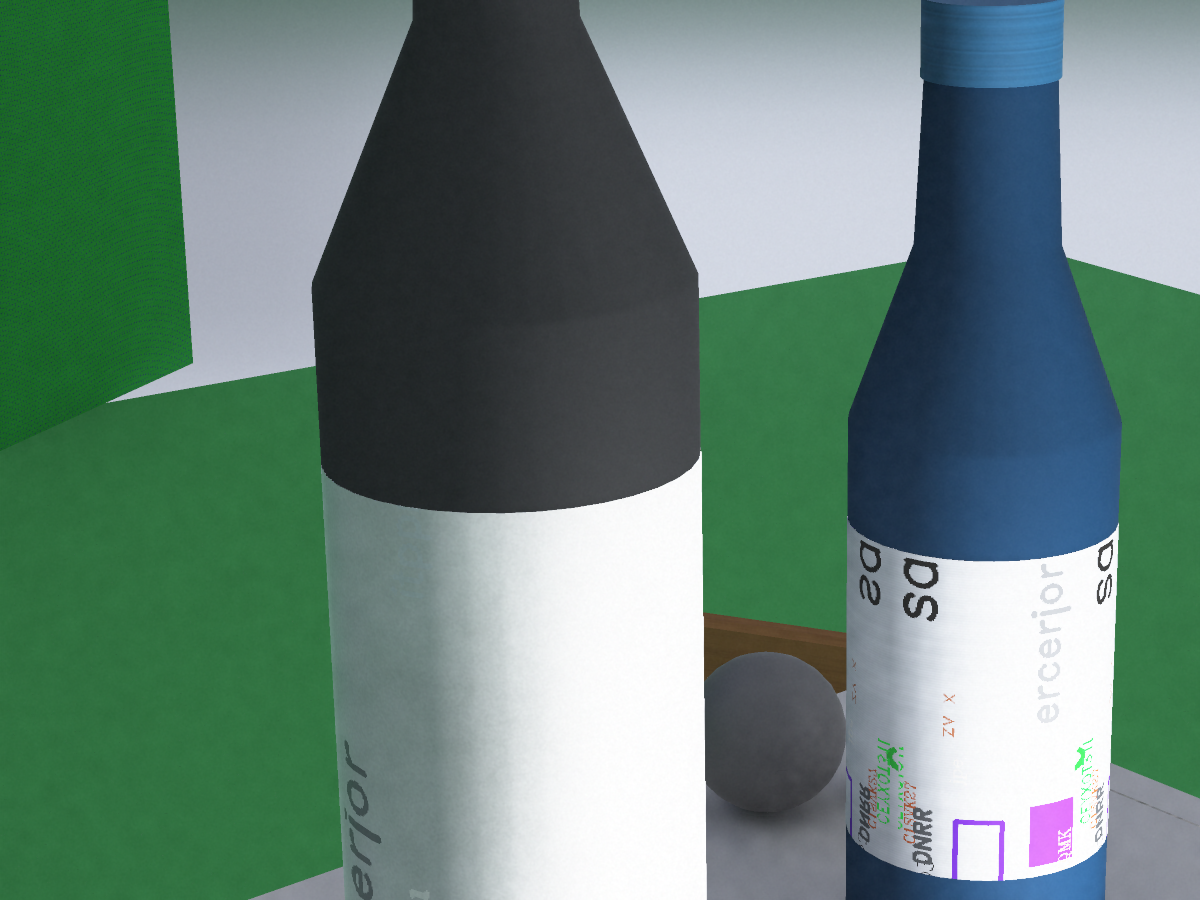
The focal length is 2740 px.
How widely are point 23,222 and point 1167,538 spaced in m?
2.325

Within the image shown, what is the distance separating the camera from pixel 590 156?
1.678ft

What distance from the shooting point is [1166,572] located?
465.4cm

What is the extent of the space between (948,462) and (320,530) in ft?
14.520

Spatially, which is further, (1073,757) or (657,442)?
(1073,757)

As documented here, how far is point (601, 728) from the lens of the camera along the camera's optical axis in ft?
1.739

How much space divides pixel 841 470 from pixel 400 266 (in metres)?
4.751

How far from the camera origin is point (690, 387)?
1.744 ft

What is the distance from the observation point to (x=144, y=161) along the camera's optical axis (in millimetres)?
5823

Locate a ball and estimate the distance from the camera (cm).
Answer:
(771, 731), 71.4 cm

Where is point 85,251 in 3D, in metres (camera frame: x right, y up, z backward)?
(-1.064, 0.411, -5.666)

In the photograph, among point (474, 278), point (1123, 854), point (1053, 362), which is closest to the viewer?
point (474, 278)

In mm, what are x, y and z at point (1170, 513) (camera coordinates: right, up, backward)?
(1031, -115, -4948)

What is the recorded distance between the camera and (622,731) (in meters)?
0.533

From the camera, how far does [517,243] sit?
504 mm

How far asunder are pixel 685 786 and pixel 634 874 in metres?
0.021

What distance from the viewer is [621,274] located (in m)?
0.511

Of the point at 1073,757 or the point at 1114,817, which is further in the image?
the point at 1114,817
